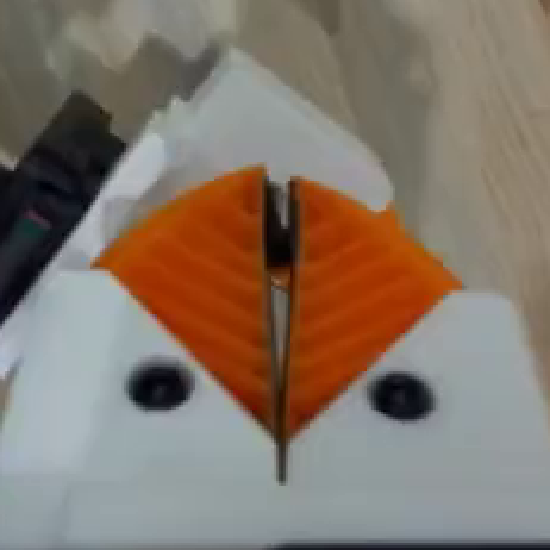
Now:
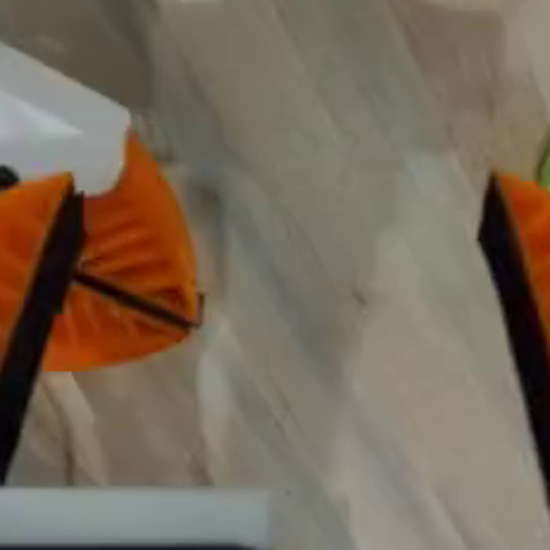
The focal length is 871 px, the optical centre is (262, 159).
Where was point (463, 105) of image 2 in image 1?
[542, 283]
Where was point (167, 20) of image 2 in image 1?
hidden
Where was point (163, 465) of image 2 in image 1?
out of view
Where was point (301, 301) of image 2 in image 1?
hidden
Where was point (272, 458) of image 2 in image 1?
out of view
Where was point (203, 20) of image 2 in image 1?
hidden
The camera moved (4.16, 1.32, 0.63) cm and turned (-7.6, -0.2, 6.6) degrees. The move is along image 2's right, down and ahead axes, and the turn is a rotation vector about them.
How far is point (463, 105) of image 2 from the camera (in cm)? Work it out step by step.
In image 1: (542, 283)
Lens distortion: small
Corrected for the turn = (542, 283) rotated by (7.6, 0.2, -6.6) degrees = (549, 134)
Disparity in x = 549 - 463 = 86 px
Pixels from centre = 549 - 262 = 287 px
Depth = (focal length · move right - pixels from centre · move ahead) / disparity = (871 · 4.16 - 287 · 0.63) / 86 = (3623.36 - 180.81) / 86 = 3442.55 / 86 = 40.0 cm
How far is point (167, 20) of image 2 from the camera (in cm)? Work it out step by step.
In image 1: hidden, so can't triangulate
Estimated depth ≈ 38.4 cm
